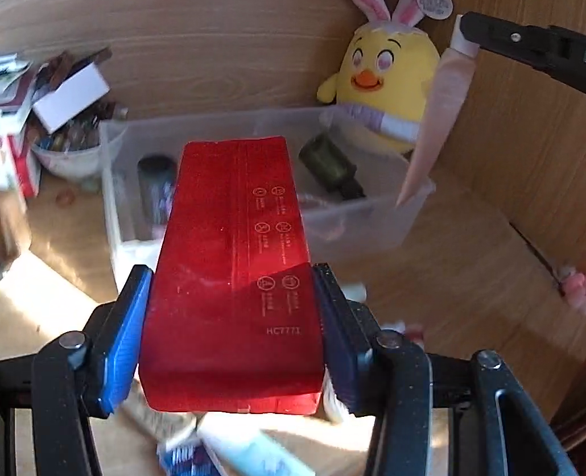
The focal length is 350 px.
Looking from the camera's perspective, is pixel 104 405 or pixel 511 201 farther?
pixel 511 201

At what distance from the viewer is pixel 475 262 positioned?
340 mm

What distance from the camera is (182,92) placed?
1.272 ft

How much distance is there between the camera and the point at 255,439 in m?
0.174

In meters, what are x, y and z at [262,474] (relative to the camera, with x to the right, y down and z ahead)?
(-0.010, 0.129, 0.157)

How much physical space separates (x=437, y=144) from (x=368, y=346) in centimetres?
18.0

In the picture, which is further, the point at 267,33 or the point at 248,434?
the point at 267,33

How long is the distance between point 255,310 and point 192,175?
77 millimetres

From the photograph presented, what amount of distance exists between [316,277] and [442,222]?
0.317 metres

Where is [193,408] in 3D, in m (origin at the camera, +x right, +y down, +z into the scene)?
(-0.028, 0.053, 0.095)

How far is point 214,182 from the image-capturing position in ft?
0.488

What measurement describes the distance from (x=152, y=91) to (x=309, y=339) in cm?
37.5

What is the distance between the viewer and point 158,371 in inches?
3.46

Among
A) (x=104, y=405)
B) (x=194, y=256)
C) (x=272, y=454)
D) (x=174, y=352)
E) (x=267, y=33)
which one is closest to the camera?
(x=104, y=405)

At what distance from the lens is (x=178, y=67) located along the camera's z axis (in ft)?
1.192

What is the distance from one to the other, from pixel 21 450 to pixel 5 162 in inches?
9.43

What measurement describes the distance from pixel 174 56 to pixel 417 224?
339mm

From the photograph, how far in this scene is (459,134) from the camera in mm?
444

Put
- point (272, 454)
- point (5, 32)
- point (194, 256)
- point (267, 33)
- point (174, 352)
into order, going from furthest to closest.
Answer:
point (267, 33) > point (5, 32) > point (272, 454) > point (194, 256) > point (174, 352)

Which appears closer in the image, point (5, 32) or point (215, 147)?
point (215, 147)

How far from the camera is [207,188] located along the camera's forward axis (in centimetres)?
14.6

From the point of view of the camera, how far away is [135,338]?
0.088 m

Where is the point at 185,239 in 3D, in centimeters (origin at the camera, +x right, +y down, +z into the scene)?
(-3.9, 0.1, 12.3)
